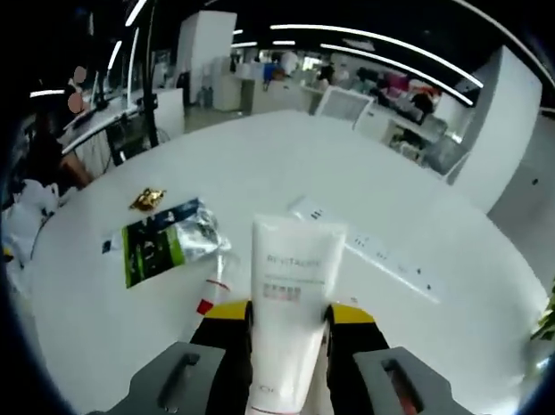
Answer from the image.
Q1. If I'm looking through this camera, how far away is the white tube near (287, 301) in cm? Round it.
A1. about 10 centimetres

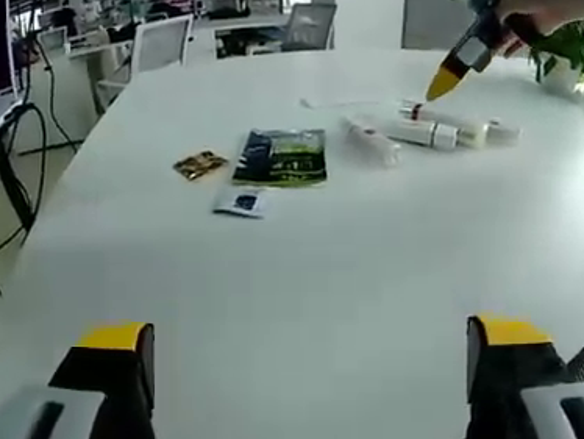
Q2. If I'm looking through this camera, how far away is the white table near (322, 266) in cm? Round it.
A2. about 29 centimetres

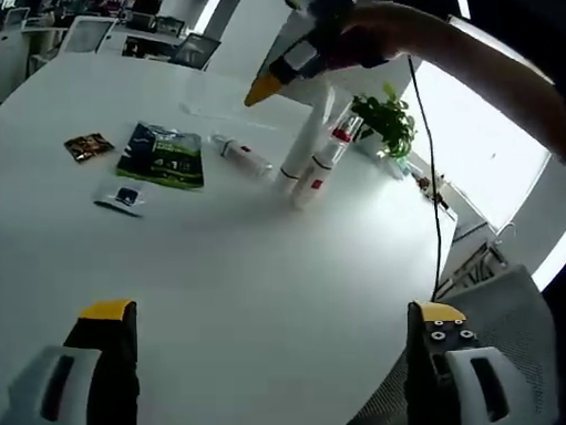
Q3. If I'm looking through this camera, how far away is the green packet near (162, 155) in cm? Round it.
A3. about 29 centimetres

